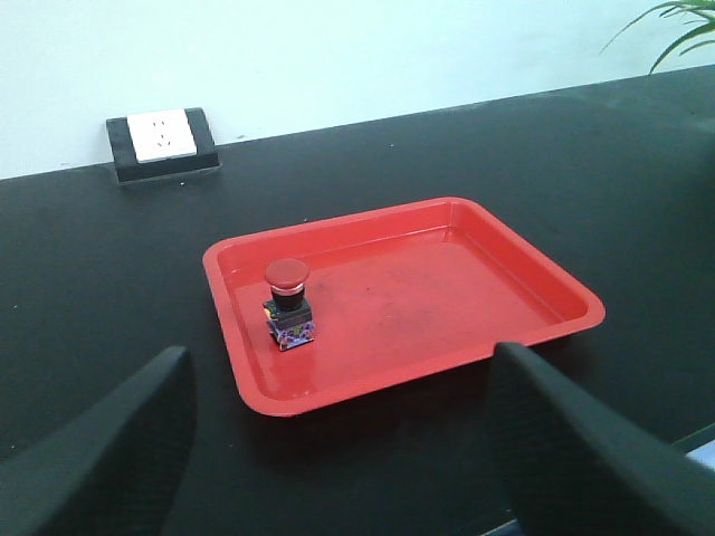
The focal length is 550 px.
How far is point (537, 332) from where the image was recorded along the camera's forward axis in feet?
1.551

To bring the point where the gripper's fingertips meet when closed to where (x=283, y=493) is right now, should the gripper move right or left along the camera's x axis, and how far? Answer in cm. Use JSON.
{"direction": "left", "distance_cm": 4.4}

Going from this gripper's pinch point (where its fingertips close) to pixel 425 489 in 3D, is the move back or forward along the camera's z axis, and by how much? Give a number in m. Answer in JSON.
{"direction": "forward", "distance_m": 0.261}

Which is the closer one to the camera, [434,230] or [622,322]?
[622,322]

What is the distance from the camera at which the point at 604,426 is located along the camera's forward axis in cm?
8.5

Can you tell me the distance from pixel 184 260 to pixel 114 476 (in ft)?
1.880

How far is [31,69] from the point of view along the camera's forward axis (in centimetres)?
77.7

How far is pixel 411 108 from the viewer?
1.058 metres

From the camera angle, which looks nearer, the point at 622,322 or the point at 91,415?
the point at 91,415

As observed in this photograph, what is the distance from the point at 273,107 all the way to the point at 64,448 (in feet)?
2.988

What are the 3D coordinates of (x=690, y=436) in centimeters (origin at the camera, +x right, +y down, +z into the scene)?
(25.8, 14.5, 41.8)

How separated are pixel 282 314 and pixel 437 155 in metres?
0.495

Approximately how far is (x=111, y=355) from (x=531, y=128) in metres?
0.781

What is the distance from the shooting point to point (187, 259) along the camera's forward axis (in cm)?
63.4

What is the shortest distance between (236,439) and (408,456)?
12.9 centimetres

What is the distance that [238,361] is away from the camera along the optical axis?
442 mm

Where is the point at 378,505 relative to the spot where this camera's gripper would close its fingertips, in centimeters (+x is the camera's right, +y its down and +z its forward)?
(2.0, 14.6, 25.2)

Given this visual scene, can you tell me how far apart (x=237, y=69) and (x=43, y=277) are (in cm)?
45.2

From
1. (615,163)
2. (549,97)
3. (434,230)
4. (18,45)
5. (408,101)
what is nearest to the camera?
(434,230)

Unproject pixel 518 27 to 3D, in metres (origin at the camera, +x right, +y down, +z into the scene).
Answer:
(0.329, -0.415, 1.070)

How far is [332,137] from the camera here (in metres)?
0.960

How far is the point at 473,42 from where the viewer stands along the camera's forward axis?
1.044 meters

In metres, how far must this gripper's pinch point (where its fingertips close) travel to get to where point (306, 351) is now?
0.382

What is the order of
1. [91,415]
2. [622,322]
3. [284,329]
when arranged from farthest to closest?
[622,322] > [284,329] > [91,415]

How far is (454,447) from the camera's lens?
410 millimetres

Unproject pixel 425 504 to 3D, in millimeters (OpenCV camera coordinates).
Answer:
(52, 176, 373)
